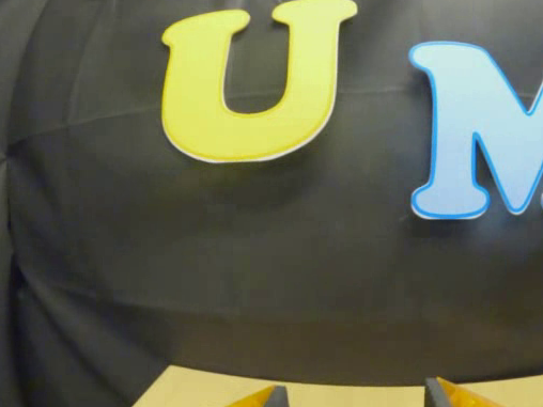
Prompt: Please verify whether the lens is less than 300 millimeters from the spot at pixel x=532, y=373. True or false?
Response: false

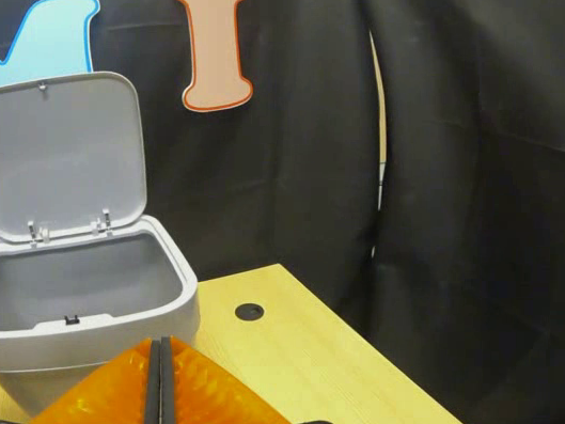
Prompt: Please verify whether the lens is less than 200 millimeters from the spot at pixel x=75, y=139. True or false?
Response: false

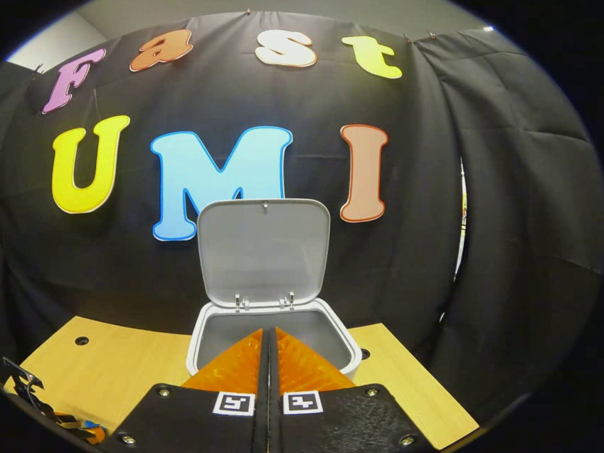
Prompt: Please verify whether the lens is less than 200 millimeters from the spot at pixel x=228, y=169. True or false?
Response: false

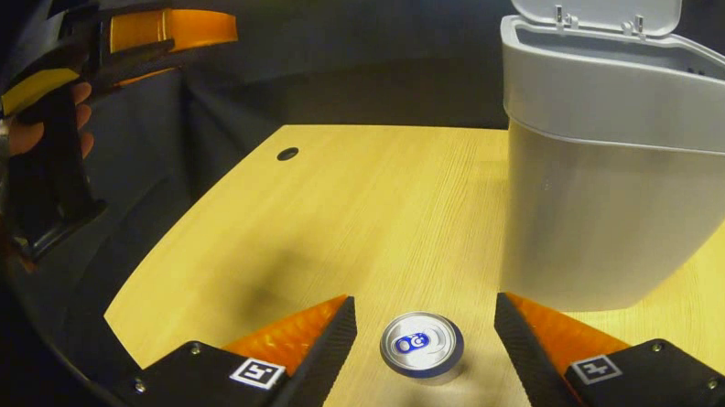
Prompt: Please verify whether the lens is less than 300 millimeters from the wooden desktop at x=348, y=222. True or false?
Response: false

